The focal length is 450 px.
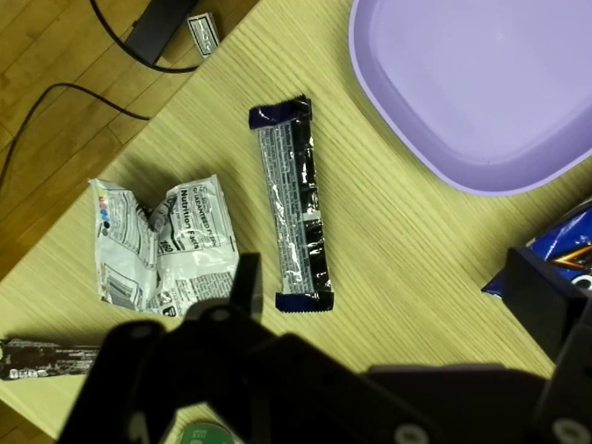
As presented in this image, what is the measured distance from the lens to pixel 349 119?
32.1 centimetres

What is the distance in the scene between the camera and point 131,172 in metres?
0.342

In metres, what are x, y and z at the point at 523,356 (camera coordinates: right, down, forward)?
(0.191, 0.113, 0.378)

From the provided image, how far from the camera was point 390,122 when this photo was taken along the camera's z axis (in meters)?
0.290

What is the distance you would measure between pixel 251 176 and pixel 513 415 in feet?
0.898

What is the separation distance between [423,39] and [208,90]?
0.150m

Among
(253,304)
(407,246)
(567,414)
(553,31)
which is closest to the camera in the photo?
(567,414)

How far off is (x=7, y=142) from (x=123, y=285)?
983 millimetres

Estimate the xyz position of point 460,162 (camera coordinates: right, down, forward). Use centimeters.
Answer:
(11.7, -4.2, 32.1)

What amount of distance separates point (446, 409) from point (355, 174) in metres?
0.258

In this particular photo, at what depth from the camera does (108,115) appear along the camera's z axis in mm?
1063

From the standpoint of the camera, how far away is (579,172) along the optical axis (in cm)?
32.6

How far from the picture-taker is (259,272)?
14.3 cm

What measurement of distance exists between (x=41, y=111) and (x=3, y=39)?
17.0 centimetres

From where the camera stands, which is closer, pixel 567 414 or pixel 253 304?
pixel 567 414

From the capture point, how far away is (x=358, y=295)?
367 millimetres

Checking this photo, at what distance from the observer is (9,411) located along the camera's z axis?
53.52 inches

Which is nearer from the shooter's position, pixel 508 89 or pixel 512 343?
pixel 508 89

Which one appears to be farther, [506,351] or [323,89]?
[506,351]

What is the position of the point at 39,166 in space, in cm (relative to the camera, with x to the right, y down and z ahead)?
(-63.3, -13.6, 111.9)

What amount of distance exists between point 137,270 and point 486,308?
0.276 meters

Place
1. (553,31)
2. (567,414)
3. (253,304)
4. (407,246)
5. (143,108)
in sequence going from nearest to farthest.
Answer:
(567,414)
(253,304)
(553,31)
(407,246)
(143,108)

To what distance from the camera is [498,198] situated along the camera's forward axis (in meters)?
0.335
